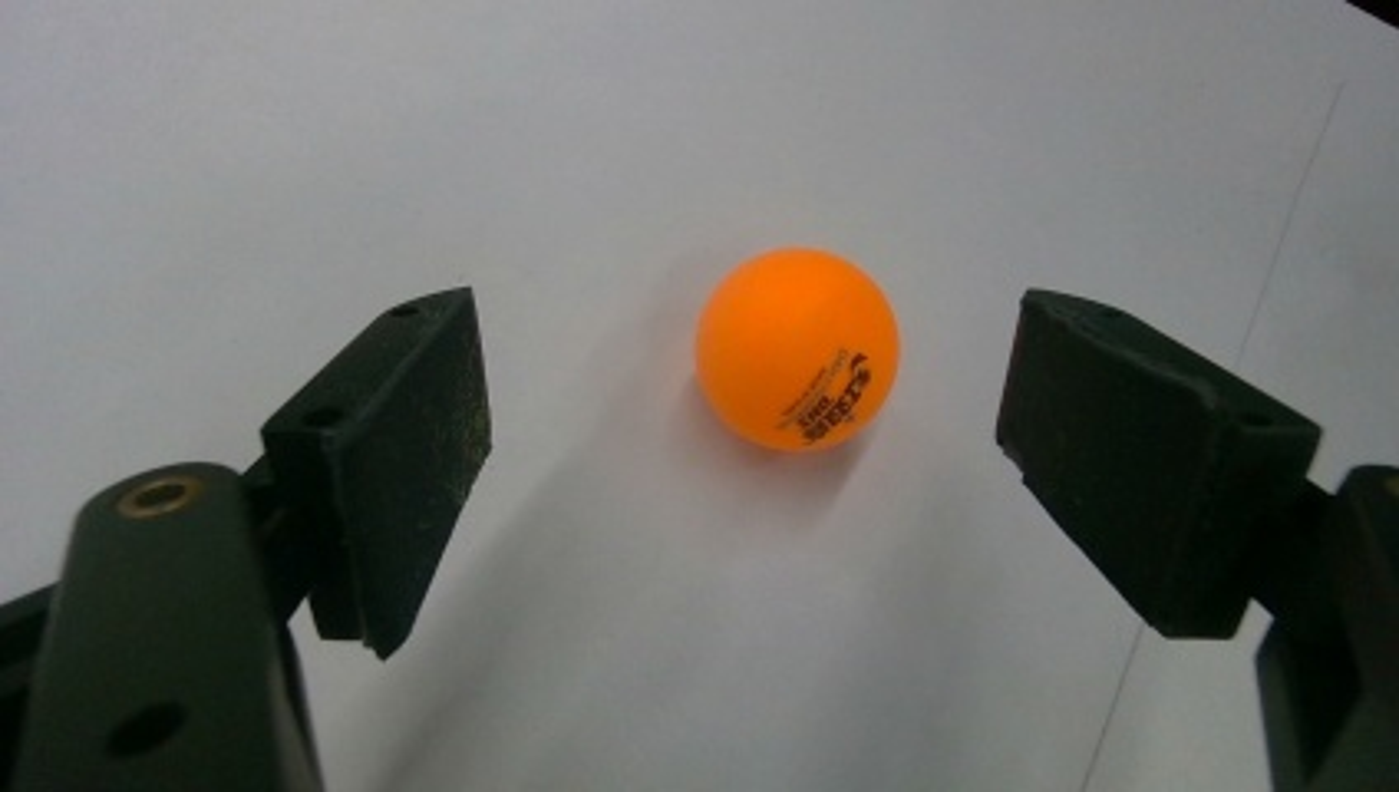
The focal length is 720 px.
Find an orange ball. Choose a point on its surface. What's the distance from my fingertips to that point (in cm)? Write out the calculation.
Where the fingertips would meet: pixel (730, 365), depth ~ 10.8 cm
Orange ball: pixel (800, 328), depth ~ 12.6 cm
Forward = object depth - fingertip depth = 12.6 - 10.8 = 1.8 cm
Right of the fingertips ~ 1.3 cm
Down from the fingertips ~ -0.7 cm
Distance = sqrt(forward**2 + right**2 + down**2) = sqrt(1.8**2 + 1.3**2 + (-0.7)**2) = 2.3 cm
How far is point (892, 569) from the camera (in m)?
0.15
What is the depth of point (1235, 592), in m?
0.08
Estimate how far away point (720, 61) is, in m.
0.21
